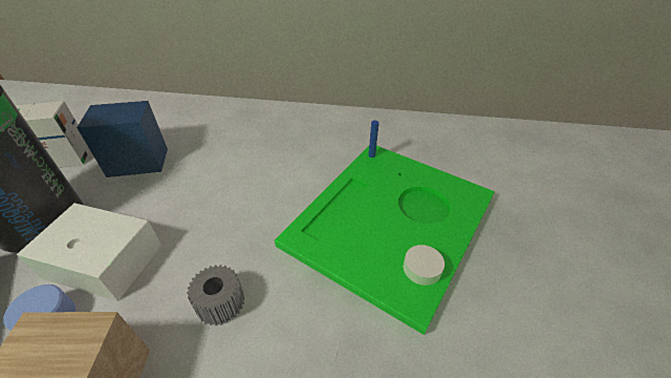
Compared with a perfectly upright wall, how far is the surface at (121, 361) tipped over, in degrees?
0
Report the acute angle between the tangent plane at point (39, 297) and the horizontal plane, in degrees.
0
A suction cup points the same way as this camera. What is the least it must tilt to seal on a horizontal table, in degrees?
46
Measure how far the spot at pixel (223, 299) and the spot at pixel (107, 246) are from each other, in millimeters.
97
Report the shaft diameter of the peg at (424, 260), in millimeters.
28
